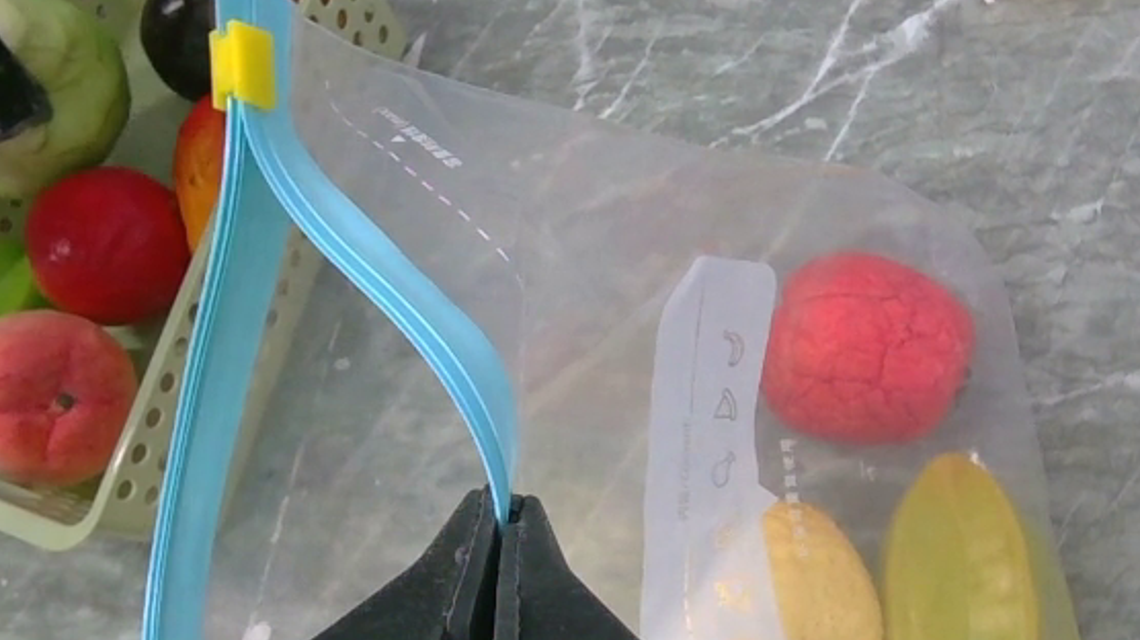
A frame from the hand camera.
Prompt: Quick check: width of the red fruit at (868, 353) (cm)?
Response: About 6.4 cm, judging by the image.

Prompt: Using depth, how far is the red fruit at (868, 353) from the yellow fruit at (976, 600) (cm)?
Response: Looks like 8.1 cm.

